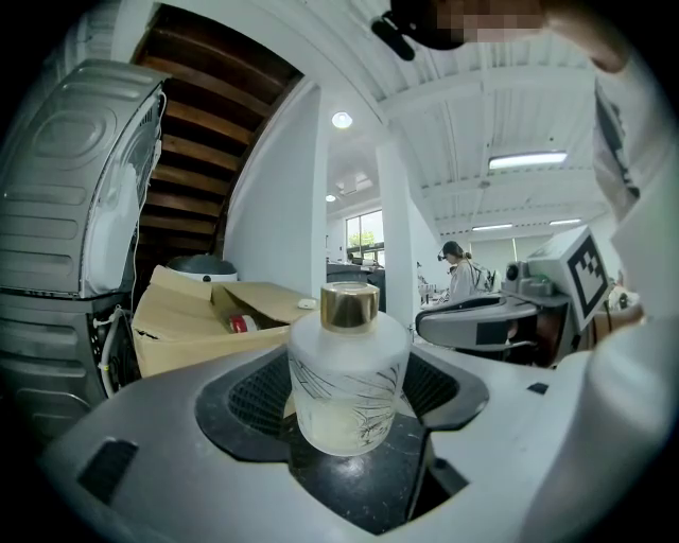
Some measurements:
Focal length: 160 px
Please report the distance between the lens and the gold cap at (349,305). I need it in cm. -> 8.6 cm.
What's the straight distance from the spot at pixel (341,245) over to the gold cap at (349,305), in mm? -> 5440 mm.
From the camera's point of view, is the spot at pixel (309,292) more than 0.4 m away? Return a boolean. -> True
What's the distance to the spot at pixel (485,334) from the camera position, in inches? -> 3.8 in.
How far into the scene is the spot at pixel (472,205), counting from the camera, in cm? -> 299.1 cm.
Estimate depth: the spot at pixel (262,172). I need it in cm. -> 120.0 cm.
